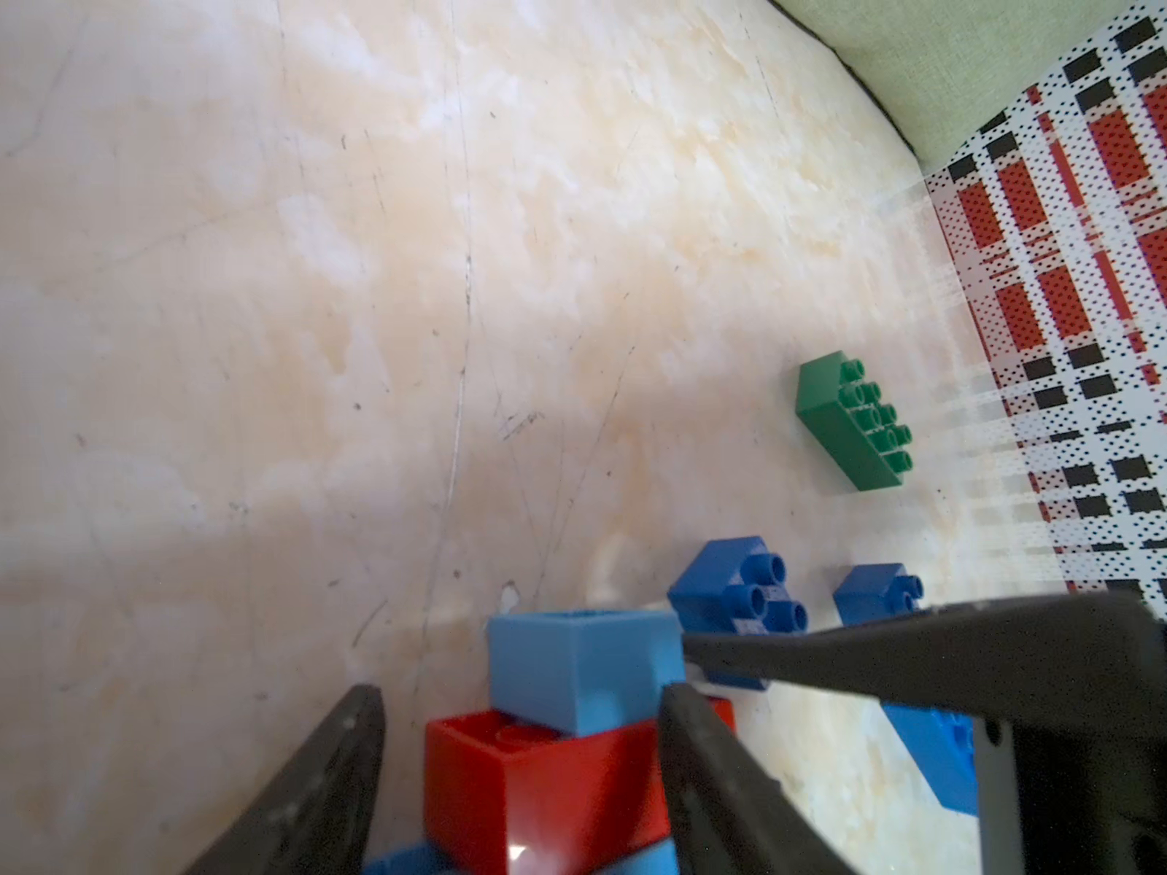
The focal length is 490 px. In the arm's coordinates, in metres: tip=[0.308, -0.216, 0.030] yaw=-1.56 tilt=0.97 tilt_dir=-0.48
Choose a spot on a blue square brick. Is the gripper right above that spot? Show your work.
Blue square brick: pixel (580, 666)
Spot straight below the gripper: (515, 710)
Offset right in the image ≈ 0.007 m
Offset up in the image ≈ 0.008 m
Image right, in the arm's axes = (cos(yaw), sin(yaw)) = (cos(-1.56), sin(-1.56)) = (0.011, -1.000)
Image up, in the arm's axes = (-sin(yaw), cos(yaw)) = (1.000, 0.011)
Move = offset right × image right + offset up × image up = 0.007 × (0.011, -1.000) + 0.008 × (1.000, 0.011) = (0.008, -0.007) m
New position = tip + move = (0.308, -0.216) + (0.008, -0.007) = (0.316, -0.223) m
Length of the move = √(0.008² + (-0.007)²) = 0.011 m
Lined up (within 0.02 m)? 0.011 < 0.02, so yes
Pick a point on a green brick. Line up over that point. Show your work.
Green brick: pixel (843, 411)
Spot straight below the gripper: (515, 710)
Offset right in the image ≈ 0.178 m
Offset up in the image ≈ 0.099 m
Image right, in the arm's axes = (cos(yaw), sin(yaw)) = (cos(-1.56), sin(-1.56)) = (0.011, -1.000)
Image up, in the arm's axes = (-sin(yaw), cos(yaw)) = (1.000, 0.011)
Move = offset right × image right + offset up × image up = 0.178 × (0.011, -1.000) + 0.099 × (1.000, 0.011) = (0.101, -0.177) m
New position = tip + move = (0.308, -0.216) + (0.101, -0.177) = (0.409, -0.393) m
Length of the move = √(0.101² + (-0.177)²) = 0.204 m
Lined up already (within 0.02 m)? 0.204 ≥ 0.02, so no
